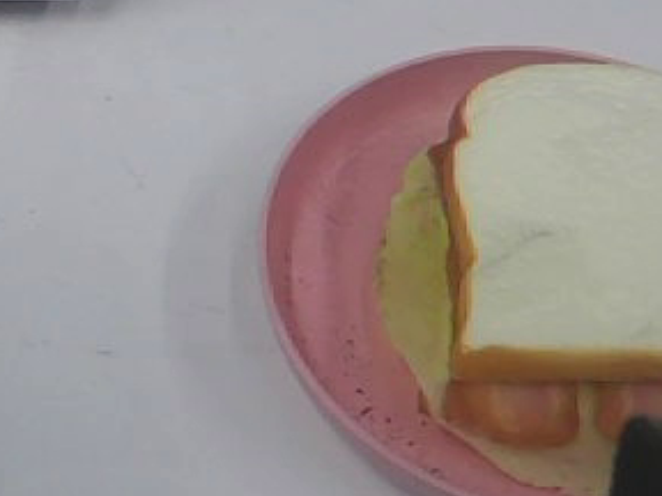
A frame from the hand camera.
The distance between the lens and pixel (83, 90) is fifty centimetres.
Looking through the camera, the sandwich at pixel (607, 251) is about thirty-nine centimetres away.
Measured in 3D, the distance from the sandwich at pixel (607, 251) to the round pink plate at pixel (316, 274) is eleven centimetres.
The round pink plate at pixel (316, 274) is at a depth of forty-three centimetres.
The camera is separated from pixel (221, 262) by forty-four centimetres.
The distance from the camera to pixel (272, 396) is forty-one centimetres.
